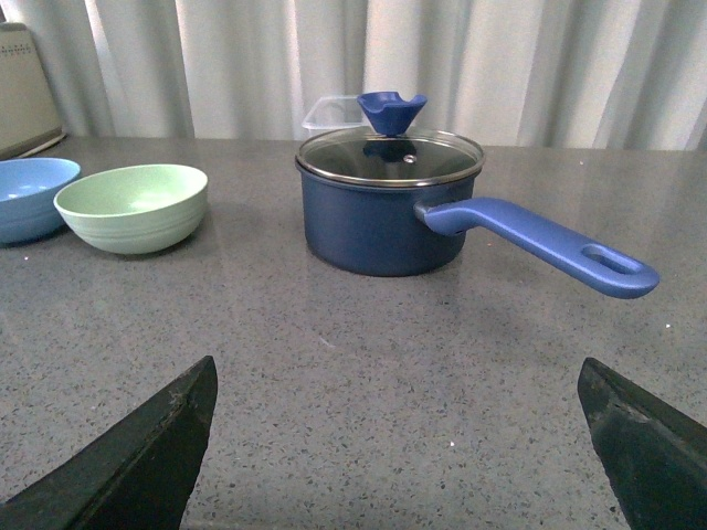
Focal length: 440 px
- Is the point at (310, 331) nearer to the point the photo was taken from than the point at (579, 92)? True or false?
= True
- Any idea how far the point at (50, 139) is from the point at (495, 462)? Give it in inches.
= 35.0
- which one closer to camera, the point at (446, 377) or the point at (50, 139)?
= point at (446, 377)
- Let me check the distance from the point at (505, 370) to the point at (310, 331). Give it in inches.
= 5.4
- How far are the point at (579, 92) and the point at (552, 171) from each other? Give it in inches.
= 7.7
